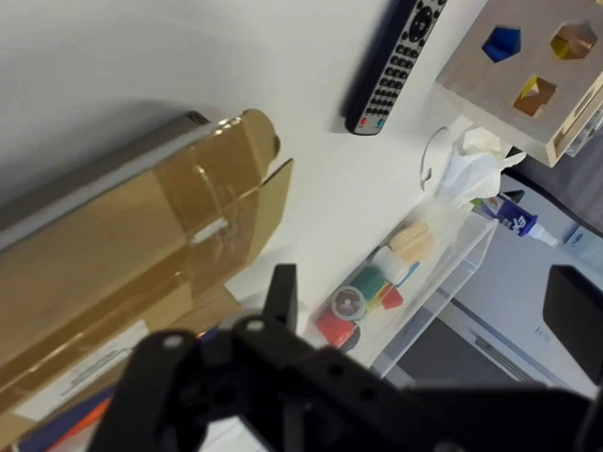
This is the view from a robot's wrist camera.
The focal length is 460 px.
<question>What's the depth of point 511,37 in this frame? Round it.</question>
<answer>Around 0.47 metres.</answer>
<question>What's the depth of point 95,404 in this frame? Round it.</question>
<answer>Around 0.35 metres.</answer>
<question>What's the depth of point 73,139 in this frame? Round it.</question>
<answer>Around 0.26 metres.</answer>
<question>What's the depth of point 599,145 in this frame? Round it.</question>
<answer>Around 1.63 metres.</answer>
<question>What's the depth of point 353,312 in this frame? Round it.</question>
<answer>Around 0.69 metres.</answer>
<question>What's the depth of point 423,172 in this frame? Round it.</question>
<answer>Around 0.66 metres.</answer>
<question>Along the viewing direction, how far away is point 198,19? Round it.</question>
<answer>About 0.26 metres from the camera.</answer>
